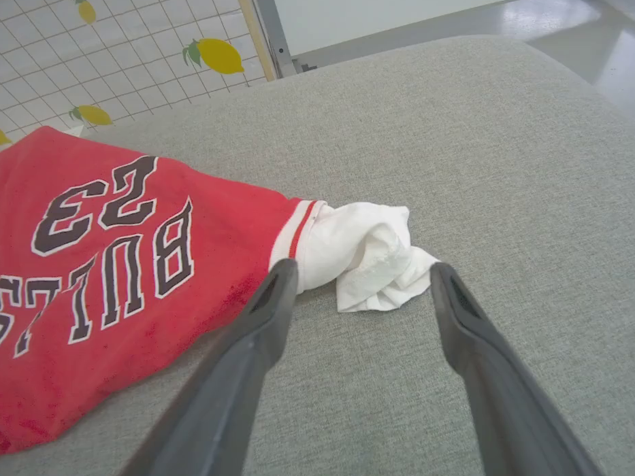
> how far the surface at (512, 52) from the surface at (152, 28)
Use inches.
27.9 inches
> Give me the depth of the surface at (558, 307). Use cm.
16.8 centimetres
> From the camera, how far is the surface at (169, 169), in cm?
25.6 centimetres
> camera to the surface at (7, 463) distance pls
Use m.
0.179 metres
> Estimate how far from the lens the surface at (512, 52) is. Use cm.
32.6 centimetres
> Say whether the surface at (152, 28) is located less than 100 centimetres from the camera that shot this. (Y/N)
Y
